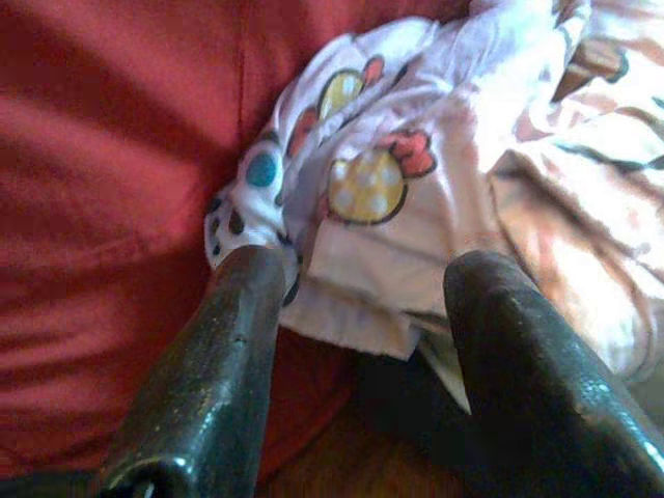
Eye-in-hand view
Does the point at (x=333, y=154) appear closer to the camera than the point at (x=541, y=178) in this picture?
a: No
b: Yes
a
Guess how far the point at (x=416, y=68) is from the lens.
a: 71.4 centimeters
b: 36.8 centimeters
b
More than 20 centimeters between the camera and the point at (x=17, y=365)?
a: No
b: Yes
b
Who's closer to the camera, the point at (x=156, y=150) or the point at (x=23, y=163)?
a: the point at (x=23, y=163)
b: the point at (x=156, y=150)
a
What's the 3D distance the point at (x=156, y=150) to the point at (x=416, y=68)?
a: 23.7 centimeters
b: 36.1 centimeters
a
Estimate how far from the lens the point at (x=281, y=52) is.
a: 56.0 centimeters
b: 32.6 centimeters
b
